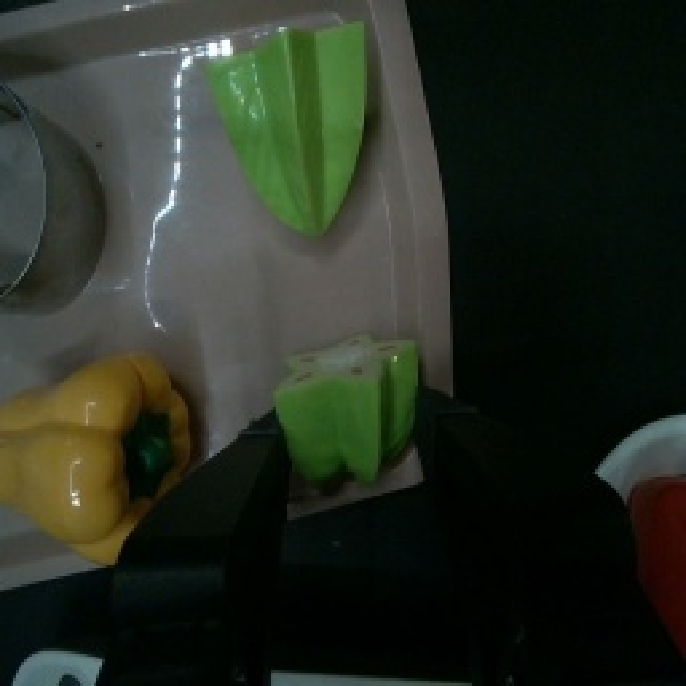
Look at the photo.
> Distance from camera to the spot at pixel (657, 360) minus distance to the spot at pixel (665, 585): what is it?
3.7 centimetres.
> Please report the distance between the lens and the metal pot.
16.1 centimetres.
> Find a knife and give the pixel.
No knife in this image.
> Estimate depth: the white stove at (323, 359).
Not in this picture.
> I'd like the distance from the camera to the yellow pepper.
12.0 centimetres.
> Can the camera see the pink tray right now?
Yep.
